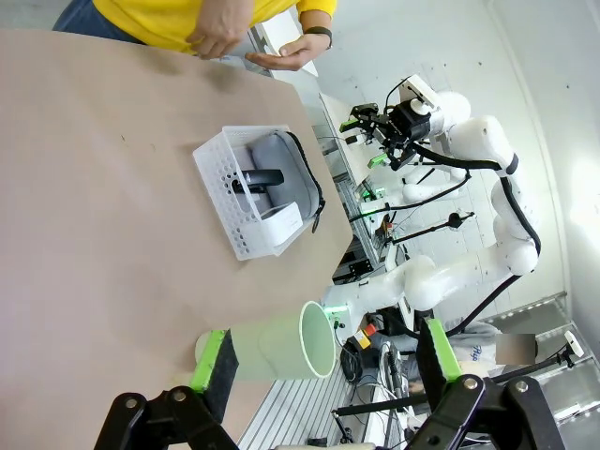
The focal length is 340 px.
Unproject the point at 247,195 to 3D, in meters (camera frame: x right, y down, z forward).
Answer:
(-0.088, -0.069, 0.499)

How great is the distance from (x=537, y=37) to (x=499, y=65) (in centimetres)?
60.1

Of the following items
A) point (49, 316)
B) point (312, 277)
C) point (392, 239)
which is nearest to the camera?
point (49, 316)

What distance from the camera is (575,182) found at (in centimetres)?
252.6

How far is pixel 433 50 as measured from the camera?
2.930m

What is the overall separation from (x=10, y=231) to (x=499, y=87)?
3.762 metres

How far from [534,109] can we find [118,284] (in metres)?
3.783

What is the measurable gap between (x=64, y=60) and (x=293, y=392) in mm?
868

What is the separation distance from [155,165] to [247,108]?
1.251 feet

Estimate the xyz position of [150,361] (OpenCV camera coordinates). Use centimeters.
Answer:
(-17.2, 13.3, 33.4)

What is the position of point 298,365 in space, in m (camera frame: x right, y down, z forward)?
(-0.008, 0.129, 0.337)

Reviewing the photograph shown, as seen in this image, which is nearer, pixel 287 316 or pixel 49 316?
pixel 49 316

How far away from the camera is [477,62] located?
281.4 centimetres

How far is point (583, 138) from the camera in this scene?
2.158 metres

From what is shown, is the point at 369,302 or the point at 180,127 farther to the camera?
the point at 369,302

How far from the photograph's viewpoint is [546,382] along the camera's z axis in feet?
7.880

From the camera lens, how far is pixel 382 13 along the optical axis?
9.639 feet

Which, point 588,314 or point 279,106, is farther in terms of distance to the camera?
point 588,314

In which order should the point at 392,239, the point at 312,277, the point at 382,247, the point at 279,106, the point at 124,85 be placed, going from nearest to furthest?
1. the point at 124,85
2. the point at 312,277
3. the point at 279,106
4. the point at 382,247
5. the point at 392,239

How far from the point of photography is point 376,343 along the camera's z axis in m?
1.332

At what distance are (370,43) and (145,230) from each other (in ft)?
11.651

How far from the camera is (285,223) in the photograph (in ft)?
1.892

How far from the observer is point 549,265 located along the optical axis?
3.222m
